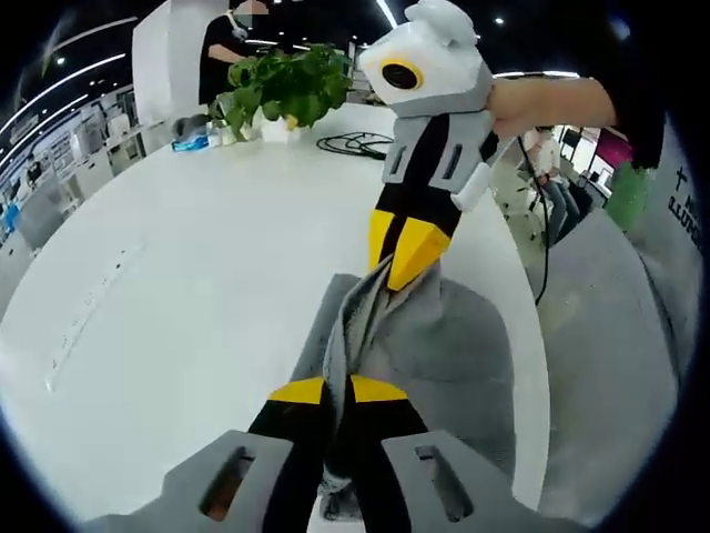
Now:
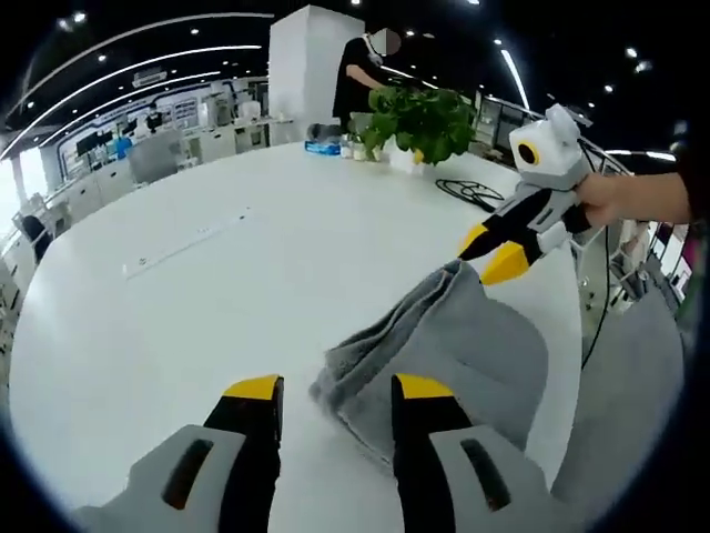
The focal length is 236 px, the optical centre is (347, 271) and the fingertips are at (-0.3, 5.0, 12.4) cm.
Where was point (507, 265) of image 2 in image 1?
[422, 253]
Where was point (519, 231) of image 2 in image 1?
[421, 197]
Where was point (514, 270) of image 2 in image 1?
[431, 253]
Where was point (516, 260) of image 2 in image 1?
[431, 241]
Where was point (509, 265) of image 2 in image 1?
[425, 251]
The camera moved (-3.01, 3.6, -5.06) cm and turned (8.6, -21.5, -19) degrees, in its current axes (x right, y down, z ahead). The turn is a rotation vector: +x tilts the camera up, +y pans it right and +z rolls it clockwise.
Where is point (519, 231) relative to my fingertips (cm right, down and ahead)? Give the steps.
In image 1: (421, 197)
Lens distortion: too large to triangulate
Estimated depth ≈ 17.9 cm
Right of the camera ≈ 16.5 cm
Down from the camera ≈ -3.8 cm
Offset = (right, down, depth) - fingertips = (16.5, -3.8, 17.9) - (-0.3, 5.0, 12.4) = (16.8, -8.8, 5.5) cm
If I closed now, would that point be between the fingertips? no
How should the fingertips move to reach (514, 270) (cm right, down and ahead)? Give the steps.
In image 1: (431, 253)
Lens distortion: noticeable, but triangulation still works here
With the camera's turn undone = (431, 253) rotated by (-8.6, 21.5, 19) degrees = (548, 341)
Disparity in y = 341 - 270 = 71 px
Pixels from centre = 341 - 271 = 70 px
Depth = (focal length × move down - pixels from centre × move ahead) / disparity = (236 × 3.6 - 70 × (-5.06)) / 71 = (849.6 - (-354.2)) / 71 = 1203.8 / 71 = 17.0 cm
Right of the camera ≈ 14.7 cm
Down from the camera ≈ -0.1 cm
Offset = (right, down, depth) - fingertips = (14.7, -0.1, 17.0) - (-0.3, 5.0, 12.4) = (15.0, -5.1, 4.6) cm
If I closed now, would that point be between the fingertips? no
